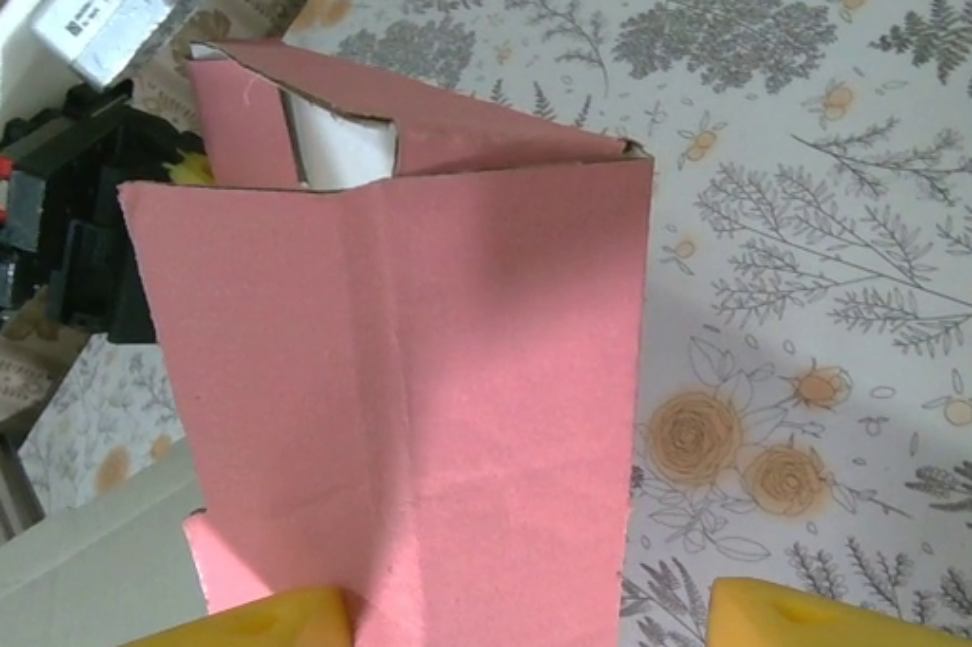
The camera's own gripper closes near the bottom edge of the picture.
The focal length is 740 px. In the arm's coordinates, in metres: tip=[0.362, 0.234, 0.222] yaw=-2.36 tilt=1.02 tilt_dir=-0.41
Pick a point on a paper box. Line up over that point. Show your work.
Paper box: pixel (399, 296)
Spot straight below the gripper: (525, 617)
Offset right in the image: about 0.011 m (measured in the arm's xy plane; from this camera angle, the point appears left of the landing spot)
Offset up in the image: about 0.025 m
Image right, in the arm's axes = (cos(yaw), sin(yaw)) = (cos(-2.36), sin(-2.36)) = (-0.710, -0.704)
Image up, in the arm's axes = (-sin(yaw), cos(yaw)) = (0.704, -0.710)
Move = offset right * image right + offset up * image up = 0.011 * (-0.710, -0.704) + 0.025 * (0.704, -0.710) = (0.010, -0.025) m
Target = tip + move = (0.362, 0.234) + (0.010, -0.025) = (0.372, 0.209) m
Length of the move = sqrt(0.010^2 + (-0.025)^2) = 0.027 m
Lined up before moving (within 0.02 m)? 0.027 >= 0.02, so no
